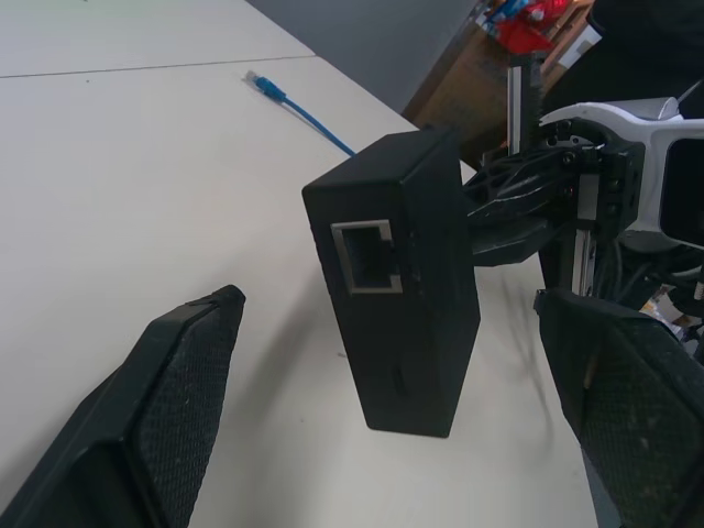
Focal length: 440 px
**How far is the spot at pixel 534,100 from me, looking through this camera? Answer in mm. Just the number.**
173

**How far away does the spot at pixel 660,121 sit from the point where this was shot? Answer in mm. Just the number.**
165

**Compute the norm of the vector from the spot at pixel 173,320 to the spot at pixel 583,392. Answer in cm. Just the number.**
7.5

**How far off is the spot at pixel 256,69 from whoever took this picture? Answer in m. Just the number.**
0.425

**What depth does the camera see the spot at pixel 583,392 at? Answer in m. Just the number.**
0.080

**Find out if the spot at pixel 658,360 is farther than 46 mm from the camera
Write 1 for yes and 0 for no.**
1

